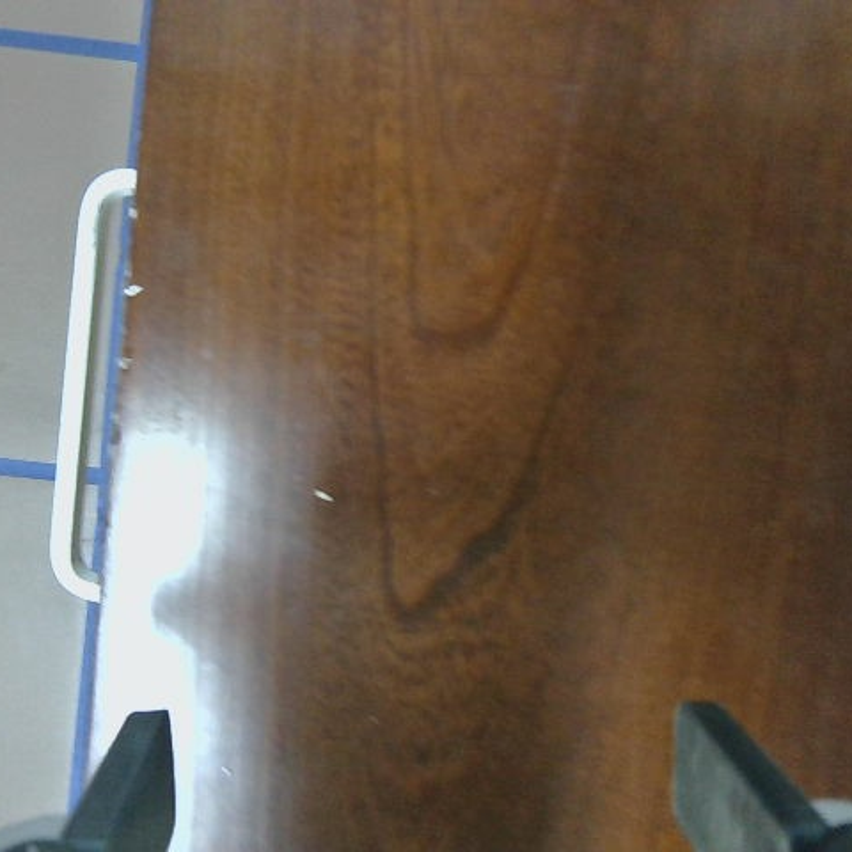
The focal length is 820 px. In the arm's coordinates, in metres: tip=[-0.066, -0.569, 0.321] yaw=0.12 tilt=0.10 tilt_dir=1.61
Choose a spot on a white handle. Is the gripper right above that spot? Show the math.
White handle: pixel (114, 185)
Where the gripper would land: (393, 600)
Error right in the image ≈ -0.102 m
Error up in the image ≈ 0.152 m
Image right, in the arm's axes = (cos(yaw), sin(yaw)) = (cos(0.12), sin(0.12)) = (0.993, 0.120)
Image up, in the arm's axes = (-sin(yaw), cos(yaw)) = (-0.120, 0.993)
Move = error right × image right + error up × image up = -0.102 × (0.993, 0.120) + 0.152 × (-0.120, 0.993) = (-0.120, 0.139) m
New position = tip + move = (-0.066, -0.569) + (-0.120, 0.139) = (-0.186, -0.430) m
Distance to move = √((-0.120)² + 0.139²) = 0.184 m
Lined up (within 0.02 m)? 0.184 ≥ 0.02, so no
